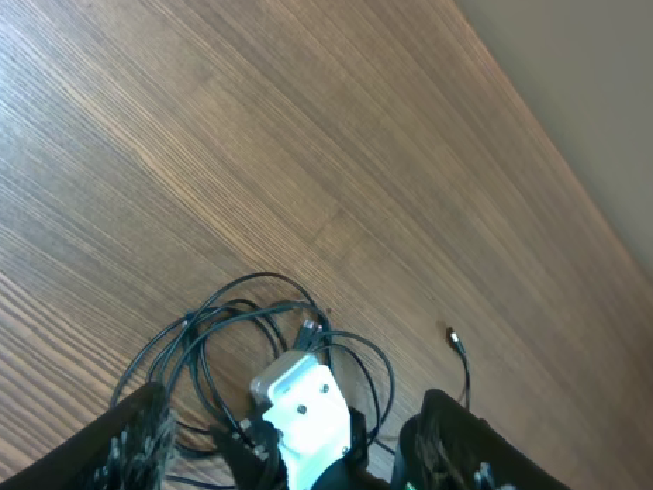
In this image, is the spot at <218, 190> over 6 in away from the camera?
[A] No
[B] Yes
B
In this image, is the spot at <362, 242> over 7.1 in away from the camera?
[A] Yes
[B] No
A
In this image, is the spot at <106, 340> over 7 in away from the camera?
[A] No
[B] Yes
B
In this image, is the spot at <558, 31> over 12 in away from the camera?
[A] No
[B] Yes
B
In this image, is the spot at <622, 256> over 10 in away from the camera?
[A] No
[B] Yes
B
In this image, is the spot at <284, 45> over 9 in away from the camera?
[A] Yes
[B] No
A
